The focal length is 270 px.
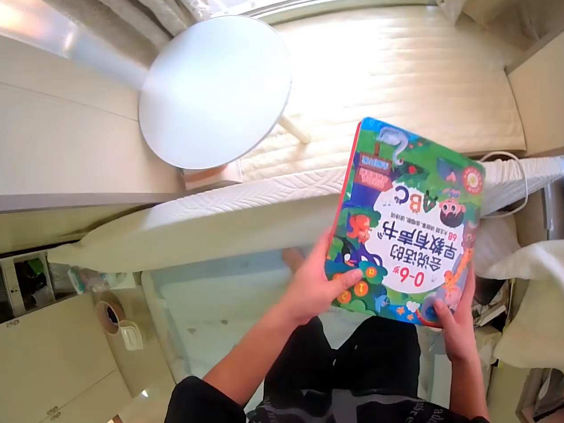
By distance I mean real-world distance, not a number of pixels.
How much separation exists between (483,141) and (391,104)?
1.092 ft

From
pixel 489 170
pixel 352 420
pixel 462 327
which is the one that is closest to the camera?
pixel 352 420

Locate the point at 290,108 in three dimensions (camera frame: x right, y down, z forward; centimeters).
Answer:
(2.4, -31.9, 80.6)

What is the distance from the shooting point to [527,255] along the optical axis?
0.643m

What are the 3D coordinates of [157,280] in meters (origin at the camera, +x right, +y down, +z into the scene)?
(-0.685, 0.375, 1.359)

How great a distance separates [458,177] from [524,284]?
0.962 metres

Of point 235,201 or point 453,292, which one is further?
point 235,201

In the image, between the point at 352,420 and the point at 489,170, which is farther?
the point at 489,170

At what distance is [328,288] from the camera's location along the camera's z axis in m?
0.350

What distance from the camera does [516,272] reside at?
678mm

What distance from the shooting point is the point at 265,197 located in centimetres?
56.8

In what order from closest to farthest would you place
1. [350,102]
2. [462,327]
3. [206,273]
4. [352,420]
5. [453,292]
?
[352,420]
[462,327]
[453,292]
[350,102]
[206,273]

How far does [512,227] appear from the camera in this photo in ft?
2.700

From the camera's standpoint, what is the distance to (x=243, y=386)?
347 millimetres

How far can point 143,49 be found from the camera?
59.4 cm

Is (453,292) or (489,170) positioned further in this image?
(489,170)

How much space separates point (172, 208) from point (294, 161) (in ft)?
1.284

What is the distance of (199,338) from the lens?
1369 millimetres

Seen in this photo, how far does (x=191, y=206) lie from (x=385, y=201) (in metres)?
0.419

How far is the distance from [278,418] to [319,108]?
0.792 m

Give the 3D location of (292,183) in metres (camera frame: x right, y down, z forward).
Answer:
(0.021, -0.057, 0.558)

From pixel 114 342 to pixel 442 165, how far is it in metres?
2.436

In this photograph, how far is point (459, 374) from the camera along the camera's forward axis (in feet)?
1.022
